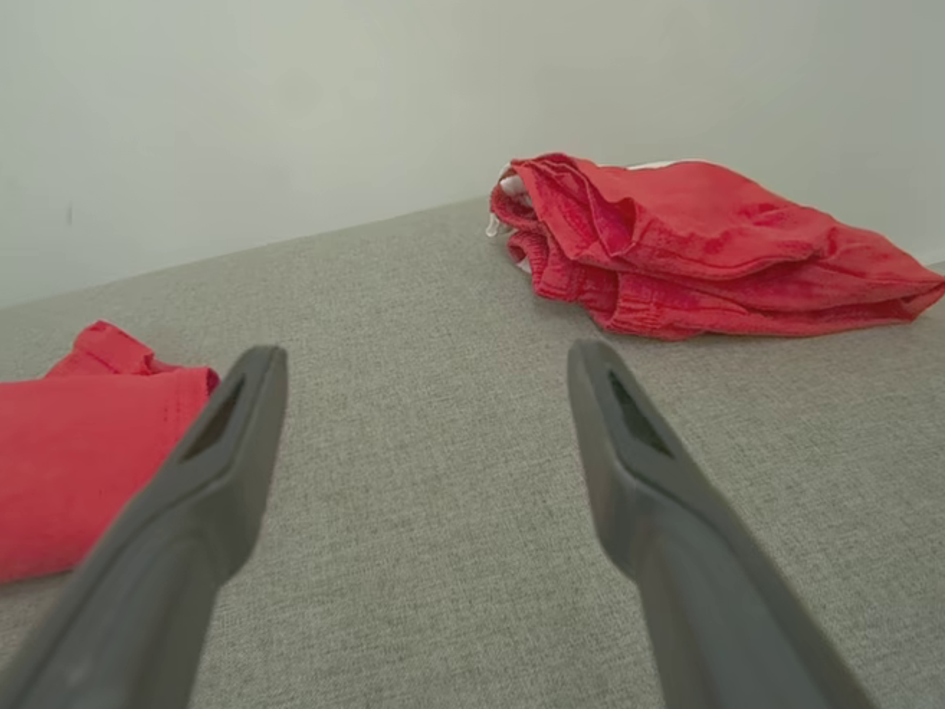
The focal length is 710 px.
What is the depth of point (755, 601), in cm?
6.7
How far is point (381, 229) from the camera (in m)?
0.468
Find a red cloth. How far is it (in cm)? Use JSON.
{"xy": [672, 245], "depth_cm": 28.5}
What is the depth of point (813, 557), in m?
0.212
